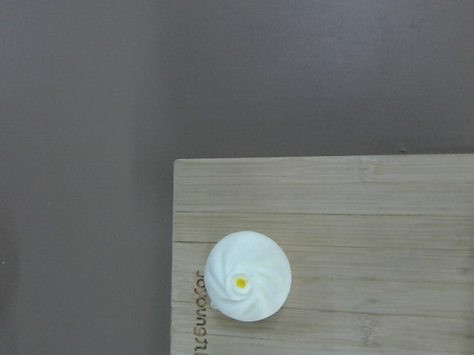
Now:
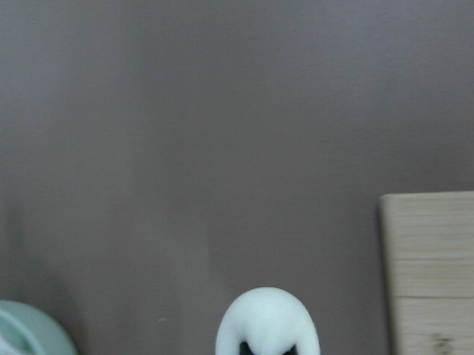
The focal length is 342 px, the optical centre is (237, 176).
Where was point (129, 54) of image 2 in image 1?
out of view
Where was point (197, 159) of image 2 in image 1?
[41, 123]
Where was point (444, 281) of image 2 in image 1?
[208, 230]
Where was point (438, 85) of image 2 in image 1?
[232, 72]
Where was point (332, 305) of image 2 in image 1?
[135, 250]
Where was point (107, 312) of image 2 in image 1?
out of view
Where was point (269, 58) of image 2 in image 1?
[106, 40]
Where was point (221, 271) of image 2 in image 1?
[51, 219]
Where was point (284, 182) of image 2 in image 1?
[107, 146]
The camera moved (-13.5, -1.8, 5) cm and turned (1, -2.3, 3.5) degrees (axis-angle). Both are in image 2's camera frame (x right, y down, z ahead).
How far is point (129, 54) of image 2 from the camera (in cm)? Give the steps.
Match in image 1: out of view, so can't triangulate
Depth by eye ~ 28.3 cm
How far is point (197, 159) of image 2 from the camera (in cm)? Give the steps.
Match in image 1: (41, 123)
Lens distortion: small
With the camera's turn undone = (41, 123) rotated by (-1, 2.3, -3.5) degrees = (57, 142)
Parallax in x = 57 - 197 = -140 px
Pixels from centre = 57 - 237 = -180 px
Depth = (focal length * move right - pixels from centre * move ahead) / parallax = (342 * (-13.5) - (-180) * 5) / (-140) = (-4617 - (-900)) / (-140) = -3717 / (-140) = 26.6 cm
